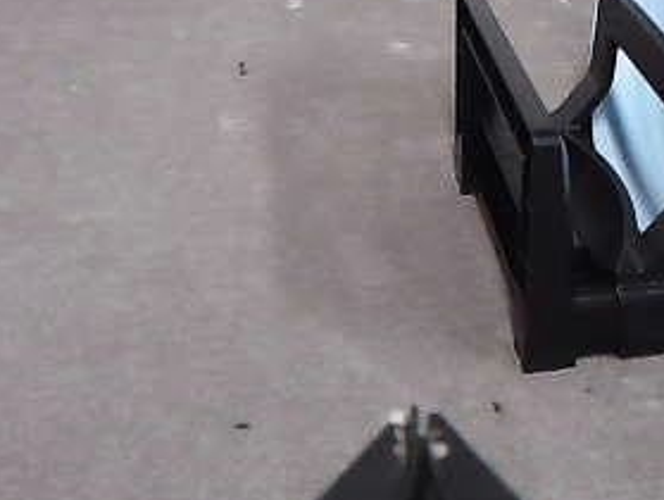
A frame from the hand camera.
What distance is the spot at pixel (217,482) from the camera at?
1: 20.3 cm
2: 28.9 cm
2
What distance is the spot at pixel (293,103) from the camera at?
1: 31.2 cm
2: 47.4 cm
3: 20.5 cm
2
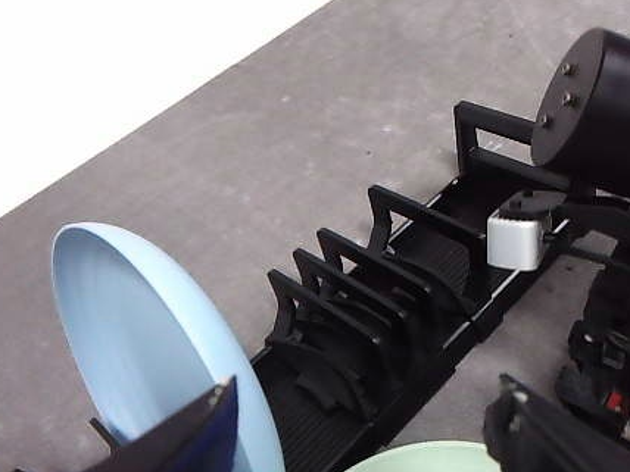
What distance is the light blue plate @ (158,352) from the camera at?
1: 57.0 cm
2: 39.1 cm
3: 26.8 cm
4: 83.0 cm
2
What distance is the long black plate rack @ (386,278) from the camera at?
1: 21.0 cm
2: 41.9 cm
2
